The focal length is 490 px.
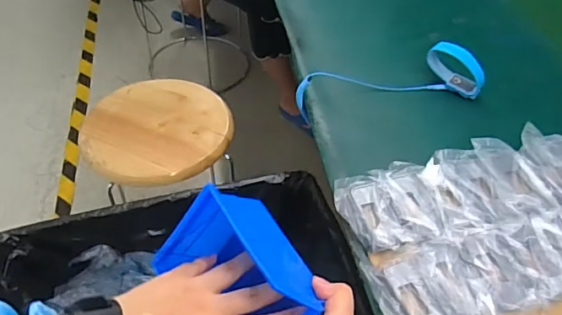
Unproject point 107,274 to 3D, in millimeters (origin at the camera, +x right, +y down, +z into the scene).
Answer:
(-259, 176, 726)

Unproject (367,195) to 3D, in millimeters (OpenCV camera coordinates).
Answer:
(86, 38, 485)

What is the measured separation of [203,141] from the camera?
3.081 feet

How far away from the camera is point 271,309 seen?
414 mm

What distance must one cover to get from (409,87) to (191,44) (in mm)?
1440

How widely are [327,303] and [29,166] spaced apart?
1.281 metres

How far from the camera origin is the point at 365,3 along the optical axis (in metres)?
0.766

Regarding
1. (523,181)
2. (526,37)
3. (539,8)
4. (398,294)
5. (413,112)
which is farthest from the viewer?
(539,8)

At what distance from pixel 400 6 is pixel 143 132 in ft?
1.738

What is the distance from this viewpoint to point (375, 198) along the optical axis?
0.482 m

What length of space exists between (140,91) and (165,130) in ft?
0.419

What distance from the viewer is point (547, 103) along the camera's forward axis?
57.5cm

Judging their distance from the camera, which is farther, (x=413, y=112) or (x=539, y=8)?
(x=539, y=8)

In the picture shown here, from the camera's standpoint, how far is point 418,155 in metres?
0.597

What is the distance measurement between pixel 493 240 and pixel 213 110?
675mm

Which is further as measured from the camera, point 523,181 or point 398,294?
point 523,181

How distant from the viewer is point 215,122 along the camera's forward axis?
0.986m

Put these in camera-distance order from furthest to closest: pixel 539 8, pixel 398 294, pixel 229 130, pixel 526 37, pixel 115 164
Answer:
pixel 229 130, pixel 115 164, pixel 539 8, pixel 526 37, pixel 398 294

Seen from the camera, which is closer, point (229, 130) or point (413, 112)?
point (413, 112)

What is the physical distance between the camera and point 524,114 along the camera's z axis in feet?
1.887

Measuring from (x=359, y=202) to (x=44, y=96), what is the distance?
145.8 cm

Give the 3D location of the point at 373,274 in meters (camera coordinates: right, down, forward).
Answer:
(0.081, 0.103, 0.428)

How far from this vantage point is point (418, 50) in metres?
0.679
